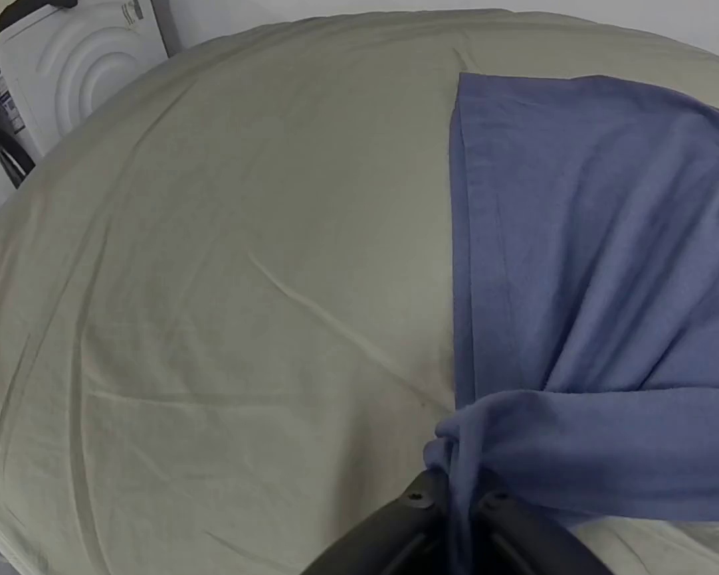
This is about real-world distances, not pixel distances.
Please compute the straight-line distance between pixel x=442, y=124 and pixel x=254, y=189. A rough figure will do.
Pixel x=254, y=189 lies at a distance from pixel x=442, y=124 of about 0.17m.
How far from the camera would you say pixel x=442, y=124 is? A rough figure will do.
The camera sees pixel x=442, y=124 at a depth of 0.31m.
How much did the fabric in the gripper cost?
Can't tell from the photo.
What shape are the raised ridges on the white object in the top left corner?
They are curved, like concentric arcs.
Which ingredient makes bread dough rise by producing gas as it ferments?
Yeast.
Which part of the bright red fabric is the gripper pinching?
The fabric the gripper is pinching is not red but a muted blue-purple.
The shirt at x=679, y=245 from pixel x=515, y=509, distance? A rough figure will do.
Taking depth into account, the shirt at x=679, y=245 and pixel x=515, y=509 are 0.19m apart.
